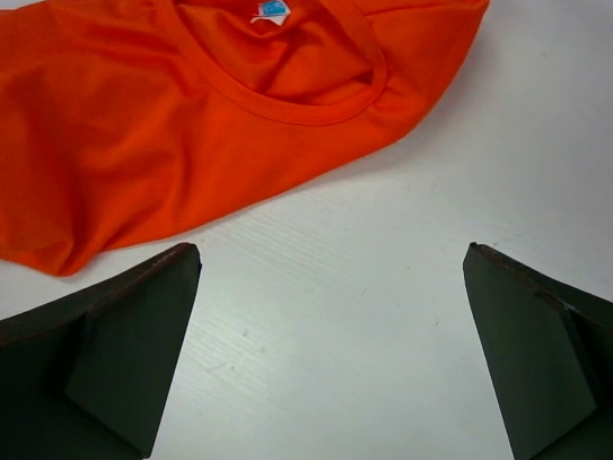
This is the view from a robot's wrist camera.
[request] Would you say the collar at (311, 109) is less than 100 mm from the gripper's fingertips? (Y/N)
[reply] N.
